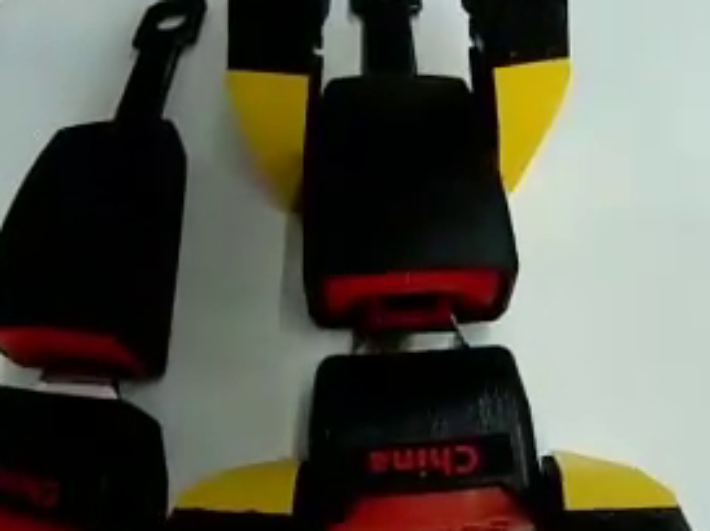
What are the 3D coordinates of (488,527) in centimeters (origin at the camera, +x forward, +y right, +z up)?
(10.8, 2.8, -5.8)

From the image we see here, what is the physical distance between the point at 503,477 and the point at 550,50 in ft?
0.34

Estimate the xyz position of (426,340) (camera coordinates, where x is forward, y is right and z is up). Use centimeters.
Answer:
(13.9, 1.8, -1.9)

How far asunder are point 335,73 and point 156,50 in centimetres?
7.0

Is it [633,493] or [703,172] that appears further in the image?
[703,172]

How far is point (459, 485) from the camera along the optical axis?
0.11 meters

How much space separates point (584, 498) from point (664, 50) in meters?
0.19

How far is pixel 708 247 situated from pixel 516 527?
4.72 inches

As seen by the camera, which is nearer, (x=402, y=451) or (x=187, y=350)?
(x=402, y=451)

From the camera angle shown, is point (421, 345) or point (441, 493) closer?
point (441, 493)

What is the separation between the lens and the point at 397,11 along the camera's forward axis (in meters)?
0.18

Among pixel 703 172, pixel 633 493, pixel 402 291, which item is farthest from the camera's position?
pixel 703 172

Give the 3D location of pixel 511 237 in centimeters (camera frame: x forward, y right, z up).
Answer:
(12.9, 3.8, 0.7)

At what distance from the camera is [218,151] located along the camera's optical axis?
0.581ft

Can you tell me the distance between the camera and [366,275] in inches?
4.90

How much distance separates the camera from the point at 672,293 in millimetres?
155

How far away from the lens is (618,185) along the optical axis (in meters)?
0.17

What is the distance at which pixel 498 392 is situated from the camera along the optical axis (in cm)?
11.9

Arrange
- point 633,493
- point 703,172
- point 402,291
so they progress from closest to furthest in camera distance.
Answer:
point 633,493, point 402,291, point 703,172

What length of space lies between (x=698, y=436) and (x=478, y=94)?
0.12 m

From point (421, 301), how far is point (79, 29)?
196 mm

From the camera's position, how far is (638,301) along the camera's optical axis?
0.15 m

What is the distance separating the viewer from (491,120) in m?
0.14
